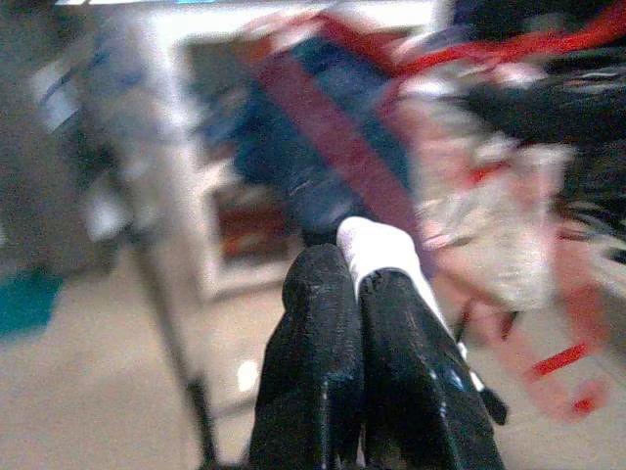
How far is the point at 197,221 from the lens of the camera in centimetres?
102.8

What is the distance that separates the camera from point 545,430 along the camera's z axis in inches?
34.14

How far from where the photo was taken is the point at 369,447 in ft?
0.21

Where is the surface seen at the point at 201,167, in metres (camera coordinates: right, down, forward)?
(-0.288, -0.172, 0.974)

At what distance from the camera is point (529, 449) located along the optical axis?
0.84m

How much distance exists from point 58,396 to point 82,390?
54 millimetres

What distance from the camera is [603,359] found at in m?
0.98

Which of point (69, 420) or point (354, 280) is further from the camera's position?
point (69, 420)

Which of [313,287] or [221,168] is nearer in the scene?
[313,287]

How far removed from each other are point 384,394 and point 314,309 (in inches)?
0.73

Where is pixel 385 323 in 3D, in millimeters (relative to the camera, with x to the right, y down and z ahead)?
(11, 14, 65)

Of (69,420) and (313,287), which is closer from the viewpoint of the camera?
(313,287)

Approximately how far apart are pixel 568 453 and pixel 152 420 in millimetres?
910

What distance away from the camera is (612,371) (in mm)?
954

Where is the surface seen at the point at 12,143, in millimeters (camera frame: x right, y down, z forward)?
(-757, -234, 967)

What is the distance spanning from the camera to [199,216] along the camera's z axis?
1.02m

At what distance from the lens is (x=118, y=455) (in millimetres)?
830

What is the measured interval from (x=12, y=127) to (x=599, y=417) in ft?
5.04

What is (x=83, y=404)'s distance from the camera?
91.3 cm

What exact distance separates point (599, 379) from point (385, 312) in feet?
3.76
